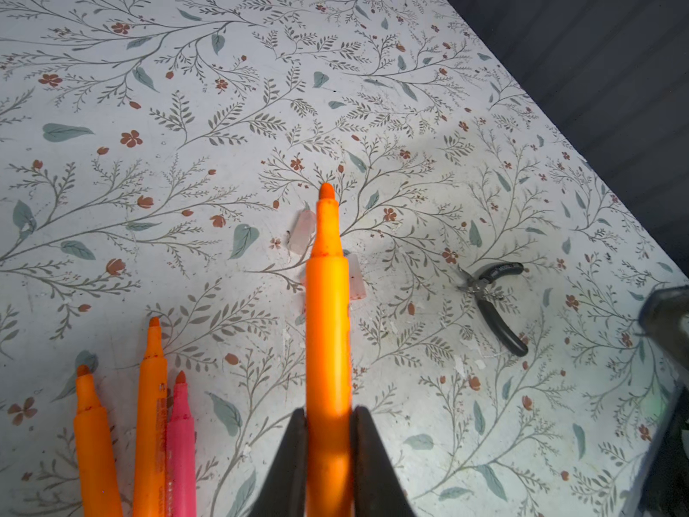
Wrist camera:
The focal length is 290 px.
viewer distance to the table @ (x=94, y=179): 20.9 cm.
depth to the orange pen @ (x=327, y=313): 8.6 cm.
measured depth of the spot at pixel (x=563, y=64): 51.1 cm.
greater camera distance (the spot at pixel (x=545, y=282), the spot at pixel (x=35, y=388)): The spot at pixel (x=545, y=282).
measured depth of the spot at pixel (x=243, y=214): 24.2 cm.
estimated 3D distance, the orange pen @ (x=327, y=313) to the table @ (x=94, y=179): 23.3 cm.
